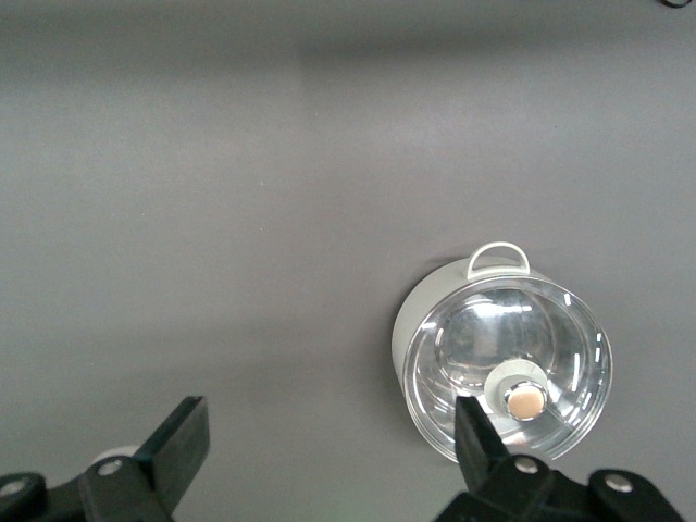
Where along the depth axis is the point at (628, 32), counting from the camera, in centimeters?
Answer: 54.1 centimeters
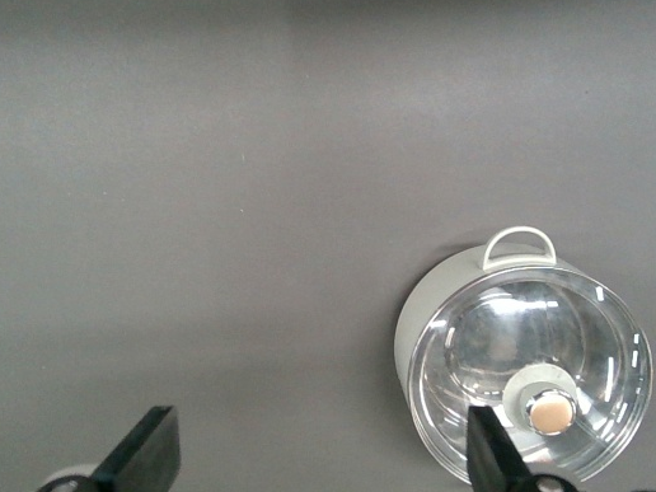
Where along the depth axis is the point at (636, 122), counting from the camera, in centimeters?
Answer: 55.6 centimeters
